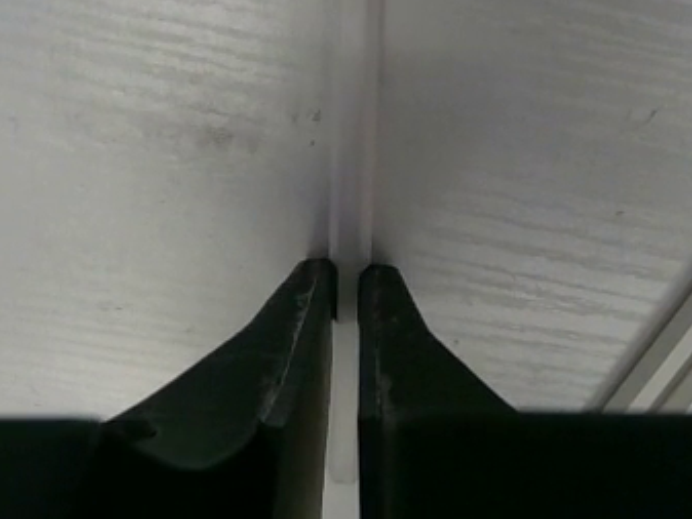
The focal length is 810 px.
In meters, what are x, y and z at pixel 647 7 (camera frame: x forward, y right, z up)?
(0.113, 0.044, 0.037)

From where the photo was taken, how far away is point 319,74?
0.124 metres

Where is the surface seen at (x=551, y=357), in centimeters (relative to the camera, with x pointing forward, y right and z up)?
(16.0, 4.1, -1.9)

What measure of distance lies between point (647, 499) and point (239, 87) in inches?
4.14

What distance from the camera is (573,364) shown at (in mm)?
160

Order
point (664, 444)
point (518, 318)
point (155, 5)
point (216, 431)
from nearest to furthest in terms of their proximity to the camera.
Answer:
point (664, 444)
point (216, 431)
point (155, 5)
point (518, 318)

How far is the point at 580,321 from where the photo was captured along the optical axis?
6.01 inches

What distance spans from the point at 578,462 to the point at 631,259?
117 mm

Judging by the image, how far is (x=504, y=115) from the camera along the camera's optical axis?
12.6 cm

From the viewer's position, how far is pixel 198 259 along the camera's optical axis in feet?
0.492

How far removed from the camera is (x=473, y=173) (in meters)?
0.133

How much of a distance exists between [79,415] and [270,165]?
0.085 m

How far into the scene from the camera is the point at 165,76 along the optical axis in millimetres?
126

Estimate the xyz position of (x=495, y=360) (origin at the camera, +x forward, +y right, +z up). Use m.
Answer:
(0.161, 0.030, -0.020)

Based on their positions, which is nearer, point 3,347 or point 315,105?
point 315,105

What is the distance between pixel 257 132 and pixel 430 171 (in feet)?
0.096

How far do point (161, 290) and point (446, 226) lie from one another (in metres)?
0.056

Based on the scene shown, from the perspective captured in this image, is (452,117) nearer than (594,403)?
Yes

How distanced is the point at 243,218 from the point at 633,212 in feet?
0.223

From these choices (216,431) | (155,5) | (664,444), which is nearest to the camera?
(664,444)

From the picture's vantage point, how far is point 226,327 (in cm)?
16.0

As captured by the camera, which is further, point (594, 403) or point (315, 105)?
point (594, 403)

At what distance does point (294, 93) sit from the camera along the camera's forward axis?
126 mm
